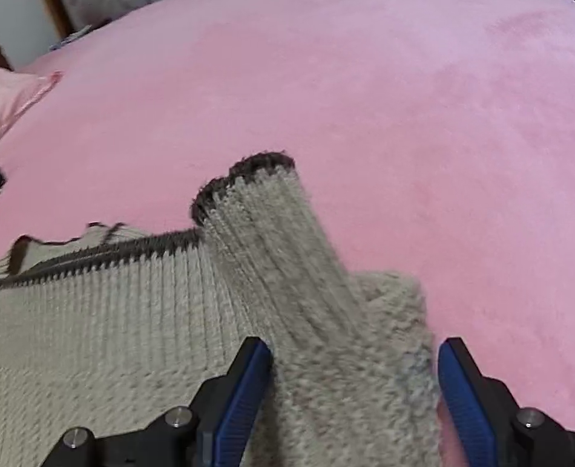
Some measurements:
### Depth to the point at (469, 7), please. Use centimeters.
38.0cm.

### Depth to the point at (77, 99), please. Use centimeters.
59.4cm.

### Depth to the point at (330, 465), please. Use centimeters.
10.3cm.

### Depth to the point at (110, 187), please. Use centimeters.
32.2cm.

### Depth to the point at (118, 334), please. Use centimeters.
17.7cm.

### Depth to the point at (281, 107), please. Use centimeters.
31.4cm.

